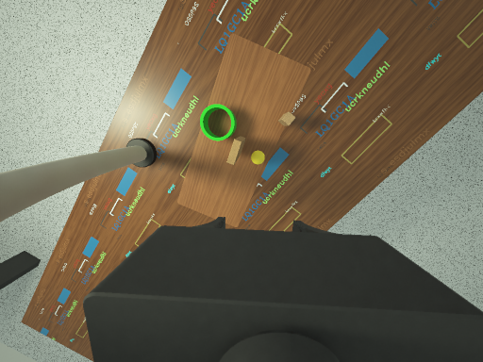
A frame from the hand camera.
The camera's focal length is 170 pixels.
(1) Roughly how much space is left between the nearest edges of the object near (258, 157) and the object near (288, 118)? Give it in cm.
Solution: 9 cm.
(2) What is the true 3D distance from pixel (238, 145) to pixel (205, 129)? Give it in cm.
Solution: 14 cm.
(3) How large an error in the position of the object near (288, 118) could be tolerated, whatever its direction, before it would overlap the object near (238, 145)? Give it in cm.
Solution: 10 cm.
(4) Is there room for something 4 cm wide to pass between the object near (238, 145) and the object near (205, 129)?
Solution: No.
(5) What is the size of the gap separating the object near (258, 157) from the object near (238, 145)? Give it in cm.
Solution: 3 cm.
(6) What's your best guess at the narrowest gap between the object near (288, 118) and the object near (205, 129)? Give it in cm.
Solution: 12 cm.
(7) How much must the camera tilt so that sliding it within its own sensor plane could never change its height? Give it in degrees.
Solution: 18°.
